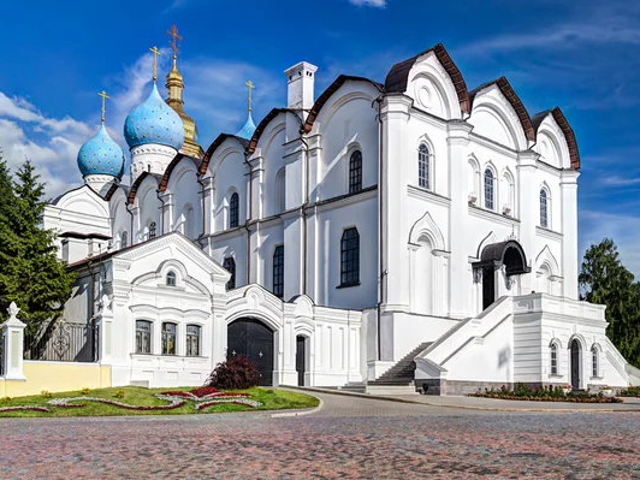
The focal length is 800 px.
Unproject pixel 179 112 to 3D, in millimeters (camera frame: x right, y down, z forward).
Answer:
(-9504, -8650, 54619)

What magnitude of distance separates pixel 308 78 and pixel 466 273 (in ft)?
41.8

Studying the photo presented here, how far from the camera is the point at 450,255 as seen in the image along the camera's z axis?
1281 inches

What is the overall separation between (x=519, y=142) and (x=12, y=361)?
2499 cm

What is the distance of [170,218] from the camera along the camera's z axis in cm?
4395

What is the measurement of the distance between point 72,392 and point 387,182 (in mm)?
14239

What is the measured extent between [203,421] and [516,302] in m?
18.3

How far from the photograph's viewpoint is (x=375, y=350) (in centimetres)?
3023

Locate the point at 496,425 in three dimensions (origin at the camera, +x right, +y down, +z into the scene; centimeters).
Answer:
(305, 321, 1390)

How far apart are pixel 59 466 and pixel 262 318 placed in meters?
21.0

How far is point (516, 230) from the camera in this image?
36702 millimetres

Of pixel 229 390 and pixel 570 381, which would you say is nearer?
pixel 229 390

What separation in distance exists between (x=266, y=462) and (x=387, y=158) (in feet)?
75.1

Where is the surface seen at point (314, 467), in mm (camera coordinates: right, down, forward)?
(-54, 2278, 8056)

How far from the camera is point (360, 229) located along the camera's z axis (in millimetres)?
31956

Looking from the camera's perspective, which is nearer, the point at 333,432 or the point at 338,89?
the point at 333,432

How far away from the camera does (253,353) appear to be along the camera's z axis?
29211 mm

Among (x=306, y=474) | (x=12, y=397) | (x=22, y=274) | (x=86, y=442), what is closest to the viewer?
(x=306, y=474)

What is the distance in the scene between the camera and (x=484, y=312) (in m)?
29.6

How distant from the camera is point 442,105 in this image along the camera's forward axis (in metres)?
33.5

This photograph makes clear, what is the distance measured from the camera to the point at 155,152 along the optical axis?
48842mm

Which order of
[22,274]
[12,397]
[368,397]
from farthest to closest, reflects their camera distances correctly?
[22,274]
[368,397]
[12,397]

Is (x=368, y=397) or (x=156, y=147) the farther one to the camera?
(x=156, y=147)
